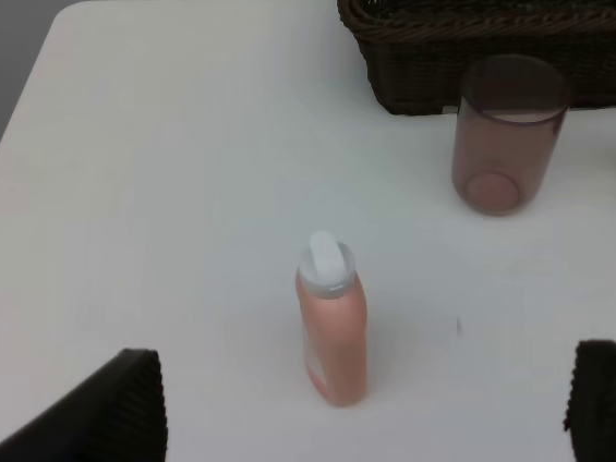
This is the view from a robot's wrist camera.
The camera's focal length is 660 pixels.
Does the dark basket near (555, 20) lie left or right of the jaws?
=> right
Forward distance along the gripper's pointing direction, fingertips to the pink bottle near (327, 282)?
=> about 0.169 metres
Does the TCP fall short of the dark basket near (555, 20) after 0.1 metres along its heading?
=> yes
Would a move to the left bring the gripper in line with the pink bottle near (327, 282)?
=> yes
